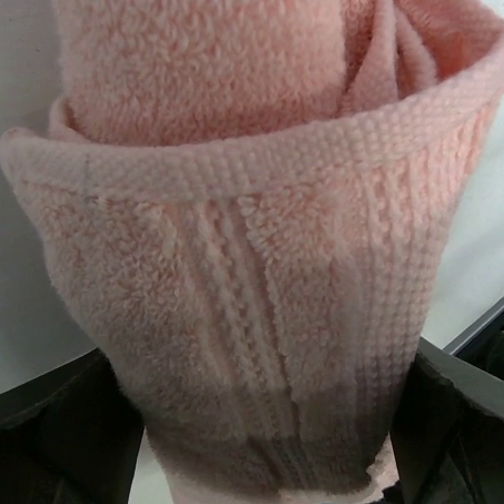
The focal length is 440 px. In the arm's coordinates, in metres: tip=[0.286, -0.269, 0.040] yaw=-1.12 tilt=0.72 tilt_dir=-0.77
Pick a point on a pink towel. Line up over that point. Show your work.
Pink towel: at (239, 189)
Going straight down, the gripper lands at: (219, 276)
Gap right in the image ≈ -0.032 m (measured parallel to the ground, though from here the point appears right of the landing spot)
Gap up in the image ≈ 0.074 m
Image right, in the arm's axes = (cos(yaw), sin(yaw)) = (cos(-1.12), sin(-1.12)) = (0.436, -0.900)
Image up, in the arm's axes = (-sin(yaw), cos(yaw)) = (0.900, 0.436)
Move = gap right × image right + gap up × image up = -0.032 × (0.436, -0.900) + 0.074 × (0.900, 0.436) = (0.053, 0.061) m
New position = tip + move = (0.286, -0.269) + (0.053, 0.061) = (0.339, -0.208) m
Distance to move = √(0.053² + 0.061²) = 0.081 m
Lined up before moving (within 0.02 m)? 0.081 ≥ 0.02, so no
